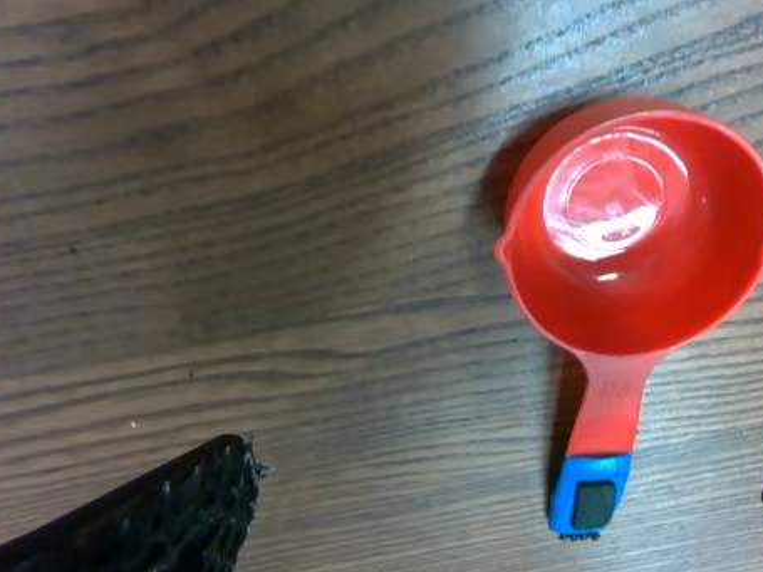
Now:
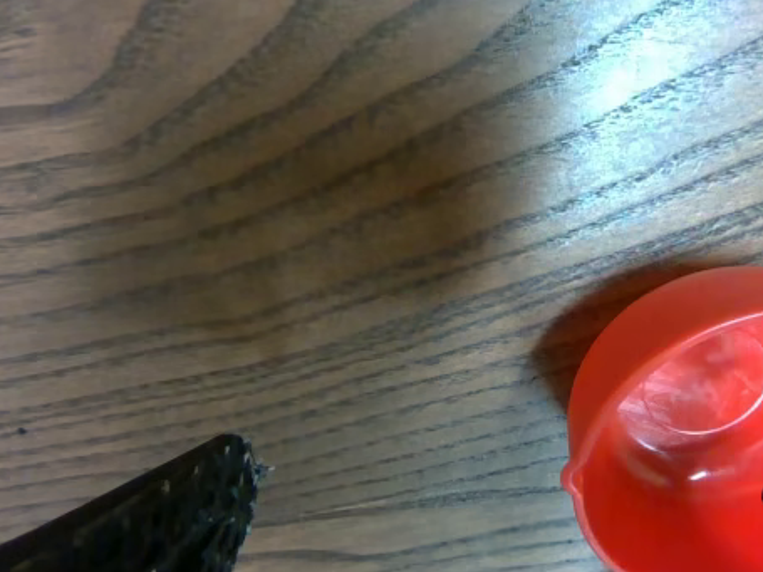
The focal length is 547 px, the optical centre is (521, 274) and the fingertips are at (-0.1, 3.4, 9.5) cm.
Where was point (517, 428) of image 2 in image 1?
[469, 245]
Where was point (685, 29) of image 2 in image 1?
out of view
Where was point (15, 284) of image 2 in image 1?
[58, 125]
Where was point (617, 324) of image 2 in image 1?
[539, 145]
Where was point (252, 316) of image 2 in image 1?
[253, 150]
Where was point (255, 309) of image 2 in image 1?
[256, 145]
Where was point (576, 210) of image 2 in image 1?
[509, 61]
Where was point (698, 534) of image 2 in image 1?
[609, 317]
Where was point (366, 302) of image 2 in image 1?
[344, 139]
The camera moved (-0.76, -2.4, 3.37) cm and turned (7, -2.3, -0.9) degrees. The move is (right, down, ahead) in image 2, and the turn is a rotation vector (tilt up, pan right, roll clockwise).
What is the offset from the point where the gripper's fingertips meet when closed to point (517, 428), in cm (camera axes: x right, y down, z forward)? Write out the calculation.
In image 1: (469, 245)
Lens distortion: small
With the camera's turn undone = (469, 245) rotated by (-7, 2.3, 0.9) degrees = (491, 311)
Shift in y = 311 - 428 = -117 px
Pixels from centre = 311 - 274 = 37 px
Depth = (focal length · move down - pixels from centre · move ahead) / shift = (547 · (-2.4) - 37 · 3.37) / (-117) = (-1312.8 - 124.69) / (-117) = -1437.49 / (-117) = 12.3 cm
Right of the camera = (x - centre x) · depth / focal length = (517 - 521) · 12.3 / 547 = -0.1 cm
Down from the camera = (y - centre y) · depth / focal length = (428 - 274) · 12.3 / 547 = 3.5 cm
From the fingertips = (right, down, depth) - fingertips = (-0.1, 3.5, 12.3) - (-0.1, 3.4, 9.5) = (0.0, 0.1, 2.8) cm
Would closing now pinch that exact spot? no
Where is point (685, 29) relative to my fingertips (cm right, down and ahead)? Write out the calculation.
In image 1: out of view, so can't triangulate
Estimated depth ≈ 10.1 cm
Right of the camera = (x - centre x) · depth / focal length = (685 - 521) · 10.1 / 547 = 3.0 cm
Down from the camera = (y - centre y) · depth / focal length = (29 - 274) · 10.1 / 547 = -4.5 cm
From the fingertips = (right, down, depth) - fingertips = (3.0, -4.5, 10.1) - (-0.1, 3.4, 9.5) = (3.1, -7.9, 0.6) cm
Would closing now pinch that exact spot? no
